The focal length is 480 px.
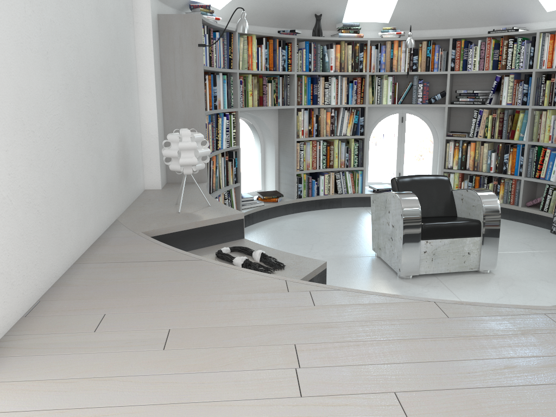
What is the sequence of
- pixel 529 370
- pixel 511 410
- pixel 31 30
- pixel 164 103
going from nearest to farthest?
1. pixel 511 410
2. pixel 529 370
3. pixel 31 30
4. pixel 164 103

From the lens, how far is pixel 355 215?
18.8 ft

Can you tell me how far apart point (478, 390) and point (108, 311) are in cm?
122

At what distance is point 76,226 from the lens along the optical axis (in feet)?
7.38

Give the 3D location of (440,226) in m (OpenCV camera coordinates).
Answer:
(1.26, 0.25, 3.75)

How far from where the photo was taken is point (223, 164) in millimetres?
4789

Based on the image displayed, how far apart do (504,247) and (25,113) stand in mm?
4199

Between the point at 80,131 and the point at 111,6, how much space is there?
3.38ft

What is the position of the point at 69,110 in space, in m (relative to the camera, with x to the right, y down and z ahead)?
(-0.95, -0.38, 2.18)

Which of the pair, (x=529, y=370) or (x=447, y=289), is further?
(x=447, y=289)

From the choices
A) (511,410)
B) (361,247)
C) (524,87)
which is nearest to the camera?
(511,410)

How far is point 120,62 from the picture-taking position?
312 centimetres

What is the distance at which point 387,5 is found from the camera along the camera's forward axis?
19.1 feet

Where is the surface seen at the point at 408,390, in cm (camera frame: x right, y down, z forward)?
(34, 51, 126)

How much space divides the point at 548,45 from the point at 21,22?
4.95 metres

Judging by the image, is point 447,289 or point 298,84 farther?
point 298,84

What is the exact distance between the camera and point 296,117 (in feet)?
18.3

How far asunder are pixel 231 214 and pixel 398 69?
143 inches

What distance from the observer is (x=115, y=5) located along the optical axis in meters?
3.03

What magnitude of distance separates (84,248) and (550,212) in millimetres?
4690

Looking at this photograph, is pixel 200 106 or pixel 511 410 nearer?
pixel 511 410

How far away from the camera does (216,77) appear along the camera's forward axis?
4.57 metres

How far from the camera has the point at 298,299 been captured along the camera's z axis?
1808 millimetres
